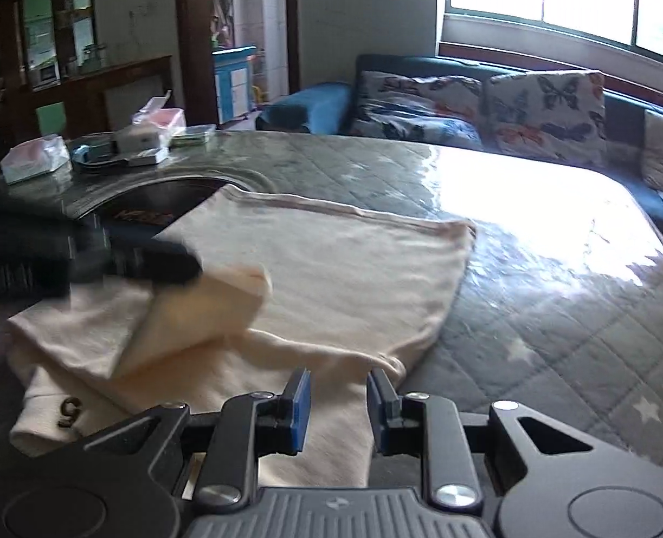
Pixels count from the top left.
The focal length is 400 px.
<question>Where along the depth axis is the surface at (477, 146), counting from the camera? Report lengths in metres. Just the number.</question>
<answer>1.59</answer>
<question>Estimate the real-world distance between the surface at (477, 146) and the surface at (239, 59). Report lengths in metres. Just the number.</question>
<answer>2.41</answer>
<question>From this vantage point, how far off is the surface at (651, 152)? Report lengths in metres. Just the number.</question>
<answer>1.46</answer>
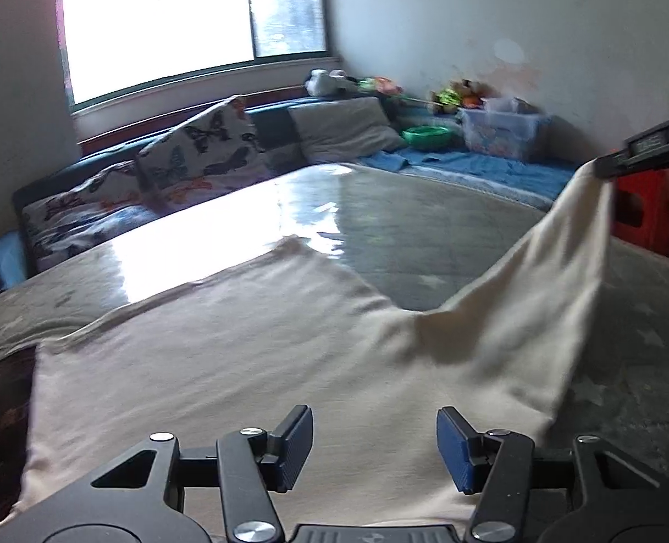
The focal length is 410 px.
<question>Where along the depth axis is the surface at (134, 132), counting from the camera? Report lengths in metres. Just the number.</question>
<answer>2.06</answer>
<question>Estimate the real-world distance between the surface at (455, 395) and the surface at (492, 209). Report lengths in metres. Just the number.</question>
<answer>0.32</answer>
<question>From this vantage point, how far off is the surface at (455, 395)? Report lengths in metres. Just the number.</question>
<answer>0.19</answer>
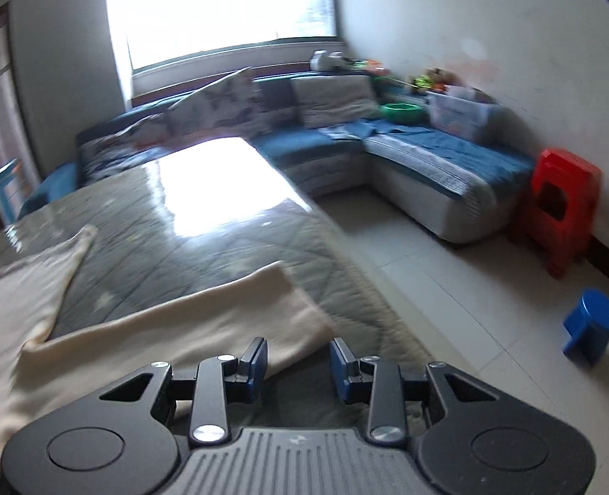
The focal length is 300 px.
<question>Where along the depth axis is the surface at (479, 128), counting from the camera? Report lengths in metres. Just the number.</question>
<answer>1.35</answer>
<question>Estimate the real-world distance between the surface at (199, 84) and the surface at (100, 206). Report lengths in metres. Just the number.</question>
<answer>2.08</answer>
<question>From this vantage point, how far off is the surface at (100, 206)? Report lengths in metres. Just the number.</question>
<answer>0.40</answer>
